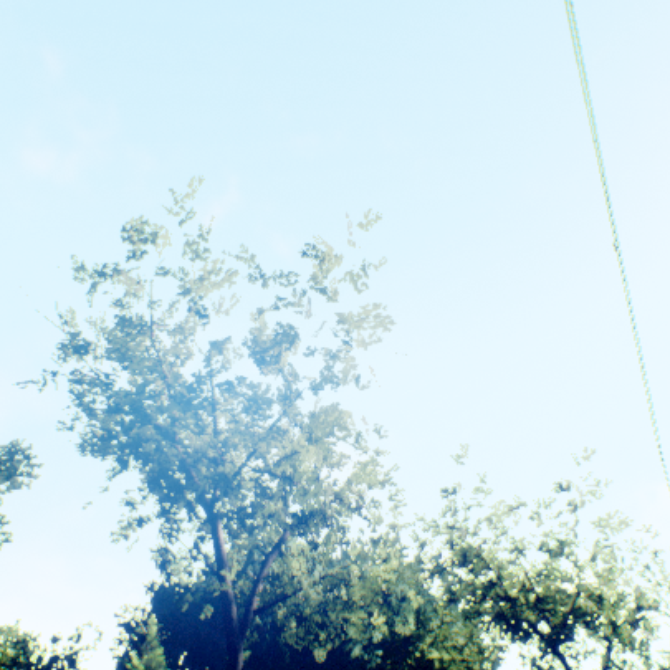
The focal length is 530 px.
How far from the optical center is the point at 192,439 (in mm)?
17776

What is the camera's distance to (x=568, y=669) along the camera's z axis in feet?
124

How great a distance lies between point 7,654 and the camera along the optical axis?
172 feet

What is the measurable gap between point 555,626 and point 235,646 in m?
30.4

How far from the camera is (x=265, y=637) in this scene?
5869cm

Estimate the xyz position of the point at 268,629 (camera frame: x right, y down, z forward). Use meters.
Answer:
(-7.72, 34.52, 58.69)

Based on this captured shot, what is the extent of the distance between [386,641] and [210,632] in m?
23.0

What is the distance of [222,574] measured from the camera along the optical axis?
720 inches

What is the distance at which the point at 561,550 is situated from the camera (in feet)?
118

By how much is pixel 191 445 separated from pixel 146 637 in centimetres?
4166

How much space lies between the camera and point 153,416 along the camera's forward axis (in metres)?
21.1

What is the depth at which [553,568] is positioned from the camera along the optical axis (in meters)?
40.2

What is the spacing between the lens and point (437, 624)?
5793cm

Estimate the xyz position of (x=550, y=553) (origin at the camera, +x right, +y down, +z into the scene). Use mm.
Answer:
(15599, 16124, 37882)

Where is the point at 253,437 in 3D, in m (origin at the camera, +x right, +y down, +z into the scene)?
(-3.23, 4.18, 20.55)

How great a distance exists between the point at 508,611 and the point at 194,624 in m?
42.1

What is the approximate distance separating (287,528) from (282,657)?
149 feet
